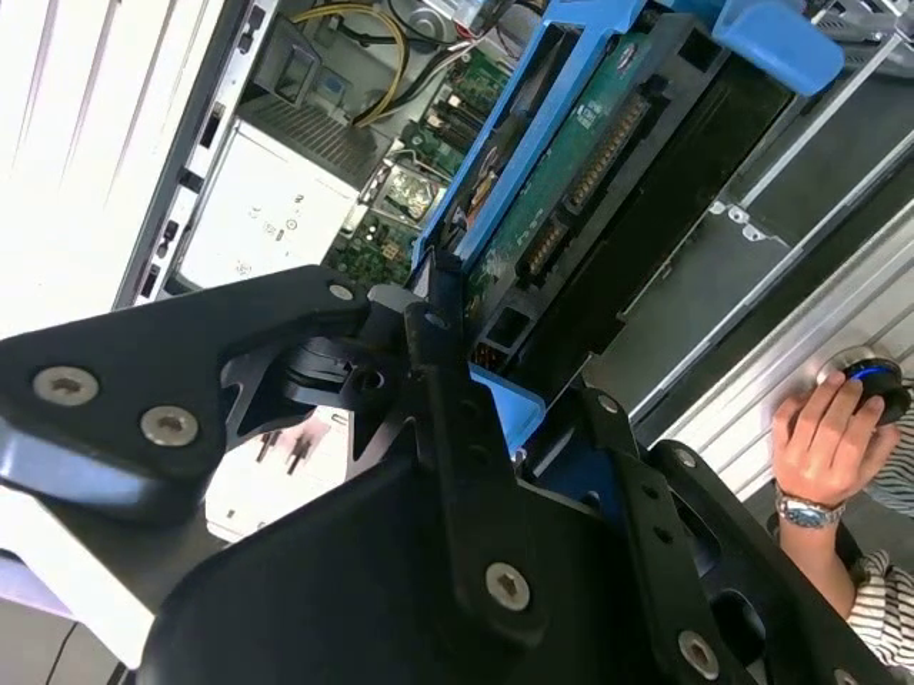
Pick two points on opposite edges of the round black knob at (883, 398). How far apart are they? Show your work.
Physical size ≈ 6.0 cm
Edge pixels: (868, 360), (893, 421)
Size in the image = √((893 - 868)² + (421 - 360)²) = 66 px
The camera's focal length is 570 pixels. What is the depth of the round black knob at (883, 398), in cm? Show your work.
Depth = focal length · physical size / size in the image = 570 · 6.0 / 66 = 51.8 cm
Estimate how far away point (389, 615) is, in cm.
6.4
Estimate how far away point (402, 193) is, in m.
0.473
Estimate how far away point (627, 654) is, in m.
0.072
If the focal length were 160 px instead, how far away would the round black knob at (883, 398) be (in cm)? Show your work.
Depth = focal length · physical size / size in the image = 160 · 6.0 / 66 = 14.5 cm
